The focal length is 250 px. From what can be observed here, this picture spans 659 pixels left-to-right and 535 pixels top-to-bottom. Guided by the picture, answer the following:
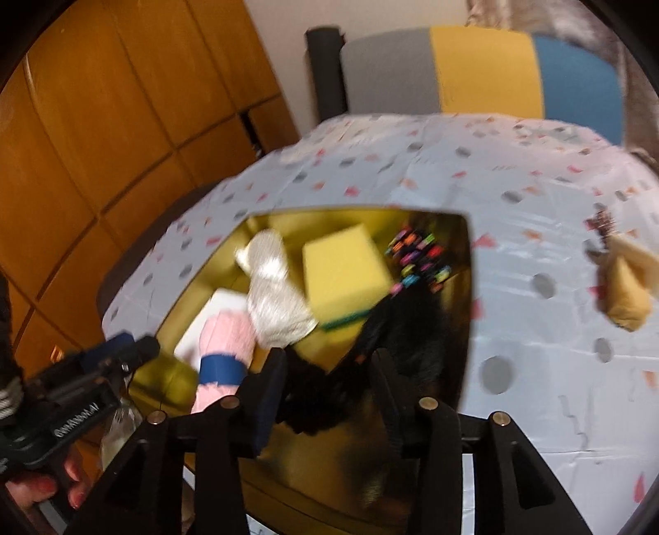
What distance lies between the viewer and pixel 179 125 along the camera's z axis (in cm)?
72.5

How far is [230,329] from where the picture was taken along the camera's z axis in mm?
205

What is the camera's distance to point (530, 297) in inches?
7.27

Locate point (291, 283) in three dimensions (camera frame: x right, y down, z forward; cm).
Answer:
(-4.0, -0.5, 27.9)

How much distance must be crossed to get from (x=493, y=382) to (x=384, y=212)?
0.19m

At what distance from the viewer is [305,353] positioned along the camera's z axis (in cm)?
21.8

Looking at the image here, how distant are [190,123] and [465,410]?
1182 mm

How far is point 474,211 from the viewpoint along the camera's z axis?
0.28 meters

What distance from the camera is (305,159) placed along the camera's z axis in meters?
0.56

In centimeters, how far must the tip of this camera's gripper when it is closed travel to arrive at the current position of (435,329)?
8.1

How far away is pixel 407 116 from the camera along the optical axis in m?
0.61

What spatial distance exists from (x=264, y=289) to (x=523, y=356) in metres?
0.24

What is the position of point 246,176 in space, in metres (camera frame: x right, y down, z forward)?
(-0.221, -0.306, 0.624)

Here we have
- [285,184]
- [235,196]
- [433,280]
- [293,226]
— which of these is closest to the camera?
[433,280]

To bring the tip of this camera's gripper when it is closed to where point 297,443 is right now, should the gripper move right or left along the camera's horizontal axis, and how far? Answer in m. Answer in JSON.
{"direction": "left", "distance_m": 0.024}

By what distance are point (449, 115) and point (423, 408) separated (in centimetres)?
94.3

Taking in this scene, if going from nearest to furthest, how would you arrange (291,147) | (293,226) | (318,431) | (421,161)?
(318,431) → (293,226) → (421,161) → (291,147)

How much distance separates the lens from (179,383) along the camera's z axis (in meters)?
0.23

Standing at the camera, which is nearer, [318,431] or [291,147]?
[318,431]

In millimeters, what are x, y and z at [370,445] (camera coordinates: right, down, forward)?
(30, 113, 153)

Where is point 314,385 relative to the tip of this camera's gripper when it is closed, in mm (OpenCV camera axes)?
(-10, 30, 33)

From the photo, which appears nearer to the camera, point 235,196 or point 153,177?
point 235,196

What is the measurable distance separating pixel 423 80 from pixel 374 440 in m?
1.00

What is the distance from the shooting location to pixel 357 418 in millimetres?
169

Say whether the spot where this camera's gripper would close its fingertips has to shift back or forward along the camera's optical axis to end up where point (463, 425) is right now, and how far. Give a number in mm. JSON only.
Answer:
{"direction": "back", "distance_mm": 62}

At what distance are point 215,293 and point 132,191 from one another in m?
0.75

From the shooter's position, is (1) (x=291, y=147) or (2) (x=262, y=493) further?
(1) (x=291, y=147)
